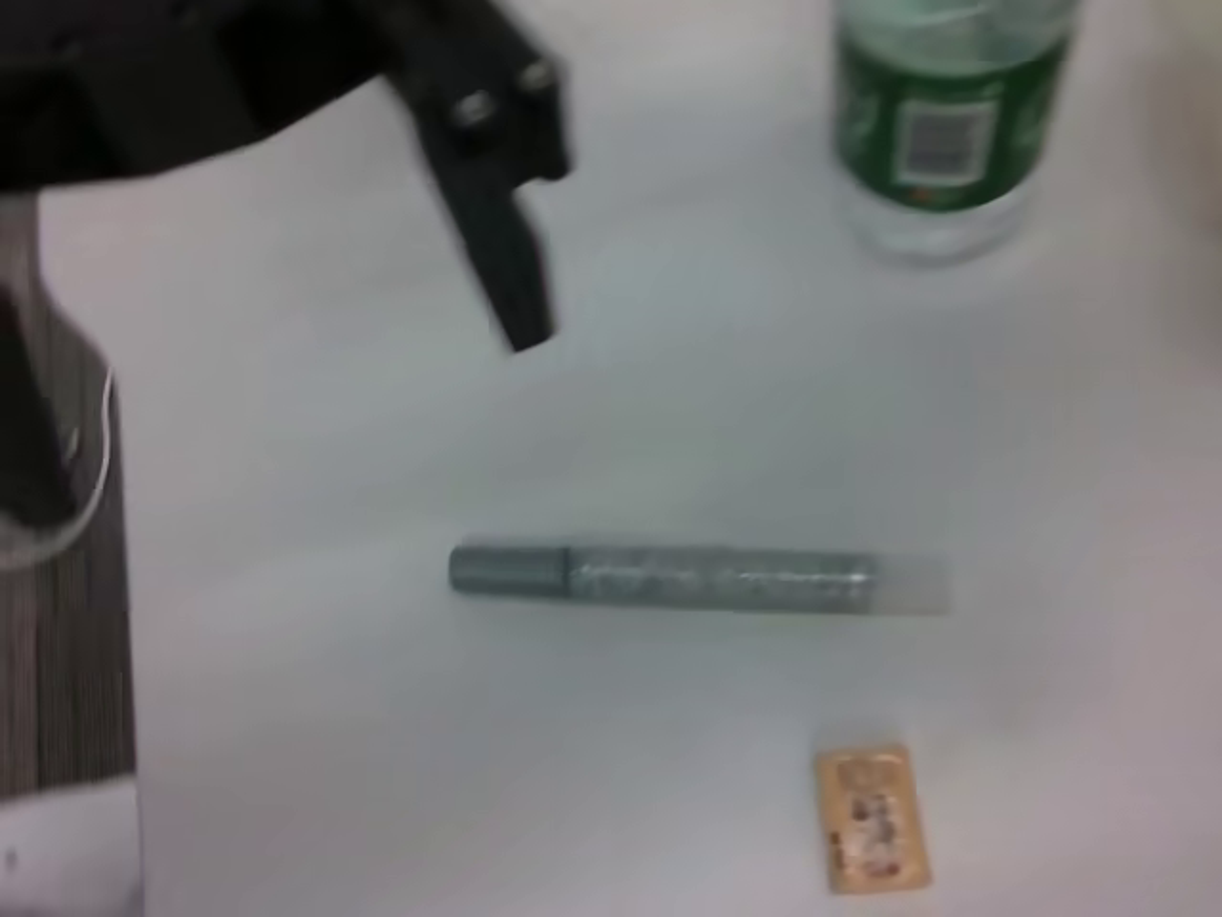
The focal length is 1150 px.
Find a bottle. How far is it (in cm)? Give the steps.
Position in the image: (944, 81)
Endpoints: (835, 130), (1045, 130)
Apparent span = 1045 - 835 = 210 px
Real span: about 5.3 cm
Distance from the camera = focal length * real span / apparent span = 1150 * 5.3 / 210 = 29.0 cm
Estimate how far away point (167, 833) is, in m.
0.301
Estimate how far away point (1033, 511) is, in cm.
30.6
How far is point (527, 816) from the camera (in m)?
0.291
